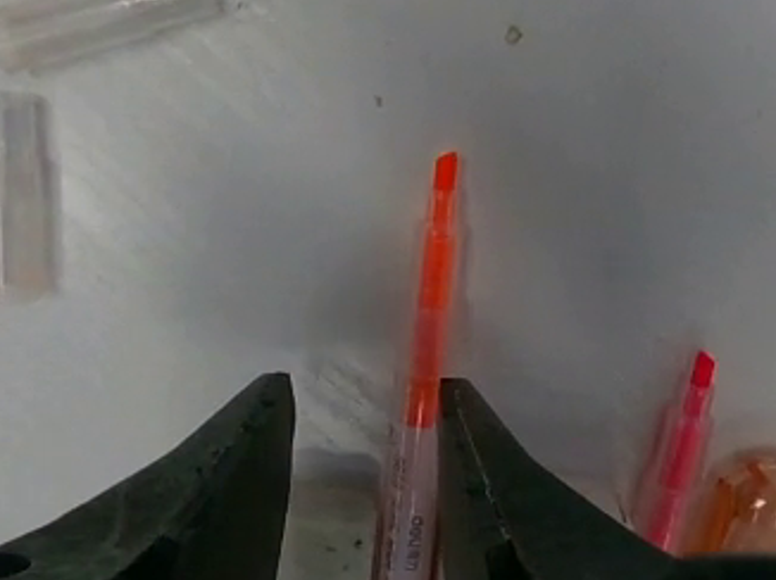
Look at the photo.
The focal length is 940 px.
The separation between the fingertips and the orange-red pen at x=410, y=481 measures 0.02m.
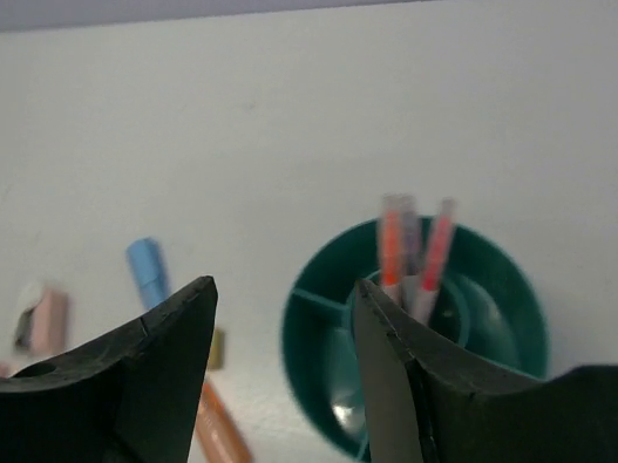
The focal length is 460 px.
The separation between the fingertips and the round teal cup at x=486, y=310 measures 0.22m.
